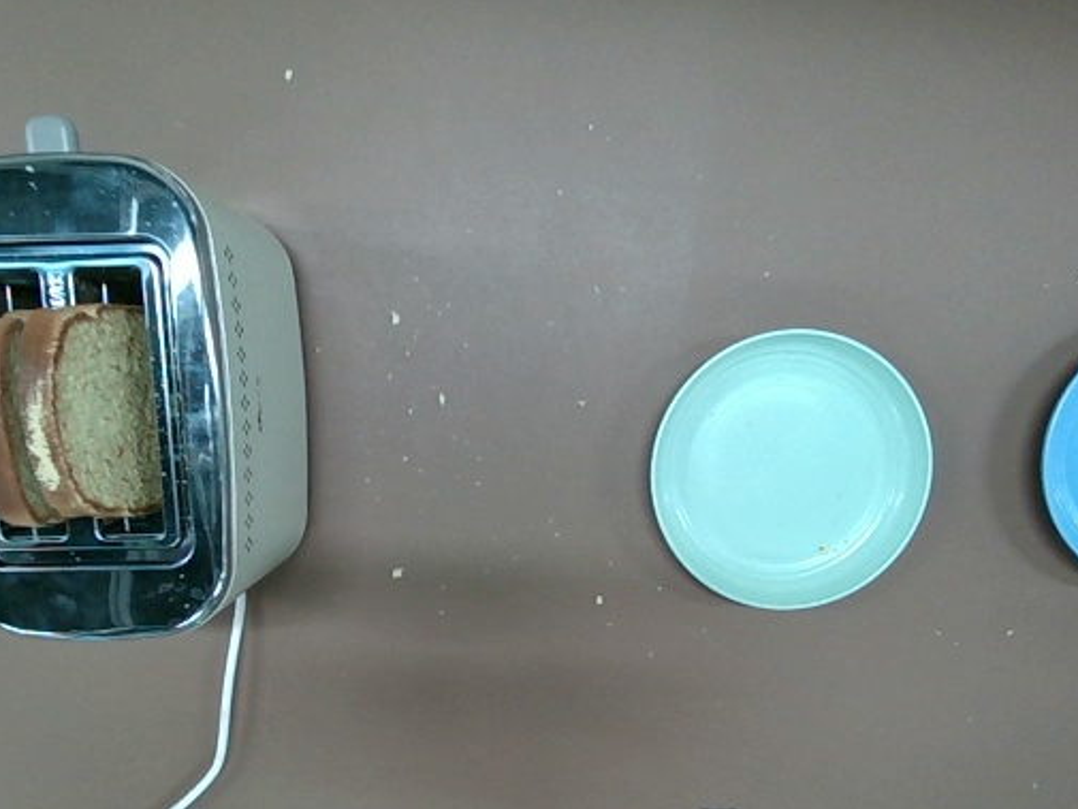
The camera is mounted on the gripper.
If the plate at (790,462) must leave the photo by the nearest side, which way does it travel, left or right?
Right.

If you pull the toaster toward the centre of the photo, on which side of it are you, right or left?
Right.

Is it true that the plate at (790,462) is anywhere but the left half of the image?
Yes.

